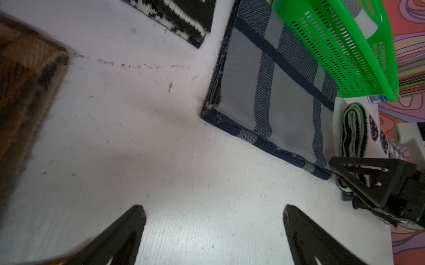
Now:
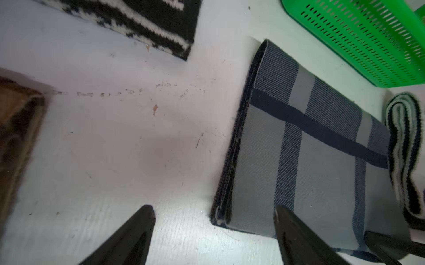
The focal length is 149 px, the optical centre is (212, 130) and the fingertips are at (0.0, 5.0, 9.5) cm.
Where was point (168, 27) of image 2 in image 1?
[192, 14]
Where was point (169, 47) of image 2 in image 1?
[189, 32]
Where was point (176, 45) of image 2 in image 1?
[196, 31]
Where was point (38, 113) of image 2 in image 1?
[60, 72]
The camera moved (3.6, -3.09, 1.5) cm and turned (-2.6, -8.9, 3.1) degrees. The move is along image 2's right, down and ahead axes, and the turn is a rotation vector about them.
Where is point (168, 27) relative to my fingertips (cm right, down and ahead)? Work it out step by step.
Match in image 1: (192, 14)
Lens distortion: small
With the camera's turn undone = (192, 14) rotated by (2.6, 8.9, -3.1) degrees = (208, 5)
Disparity in x = 208 − 168 = 40 px
Pixels from centre = 208 − 212 = -4 px
Depth = (focal length × move right − pixels from centre × move ahead) ÷ disparity = (149 × 3.6 − (-4) × 1.5) ÷ 40 = (536.4 − (-6)) ÷ 40 = 542.4 ÷ 40 = 13.6 cm
Right of the camera ≈ -4.0 cm
Down from the camera ≈ -8.9 cm
Offset = (right, down, depth) − fingertips = (-4.0, -8.9, 13.6) − (0.0, 5.0, 9.5) = (-4.0, -13.9, 4.1) cm
Would closing now pinch that exact spot? no
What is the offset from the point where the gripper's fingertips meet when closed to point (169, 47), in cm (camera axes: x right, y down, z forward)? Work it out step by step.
Match in image 1: (189, 32)
Lens distortion: small
With the camera's turn undone = (189, 32) rotated by (2.6, 8.9, -3.1) degrees = (206, 24)
Disparity in x = 206 − 169 = 37 px
Pixels from centre = 206 − 212 = -6 px
Depth = (focal length × move right − pixels from centre × move ahead) ÷ disparity = (149 × 3.6 − (-6) × 1.5) ÷ 37 = (536.4 − (-9)) ÷ 37 = 545.4 ÷ 37 = 14.7 cm
Right of the camera ≈ -4.3 cm
Down from the camera ≈ -7.7 cm
Offset = (right, down, depth) − fingertips = (-4.3, -7.7, 14.7) − (0.0, 5.0, 9.5) = (-4.3, -12.7, 5.2) cm
Would closing now pinch that exact spot? no
